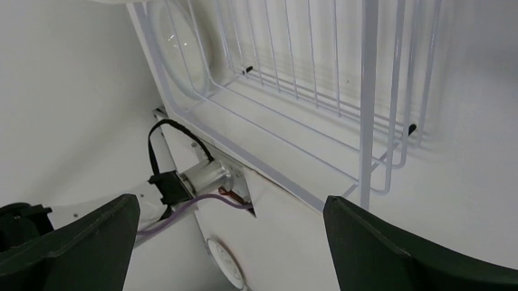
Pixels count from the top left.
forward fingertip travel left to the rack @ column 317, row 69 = 23 cm
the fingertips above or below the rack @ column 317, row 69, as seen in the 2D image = below
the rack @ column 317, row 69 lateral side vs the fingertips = right
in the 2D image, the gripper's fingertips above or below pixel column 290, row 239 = above
